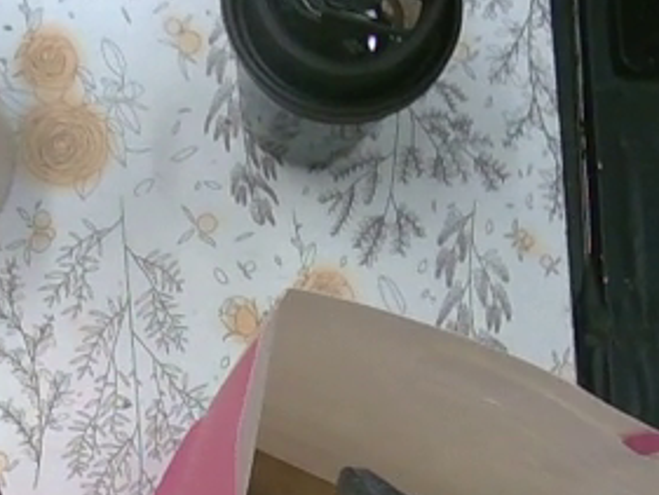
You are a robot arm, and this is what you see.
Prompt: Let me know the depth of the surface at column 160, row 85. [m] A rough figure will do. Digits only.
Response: 0.44

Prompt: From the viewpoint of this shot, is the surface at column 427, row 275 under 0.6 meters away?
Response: yes

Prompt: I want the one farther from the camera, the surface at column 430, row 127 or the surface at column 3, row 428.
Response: surface at column 430, row 127

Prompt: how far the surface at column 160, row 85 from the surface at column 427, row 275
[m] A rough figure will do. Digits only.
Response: 0.15

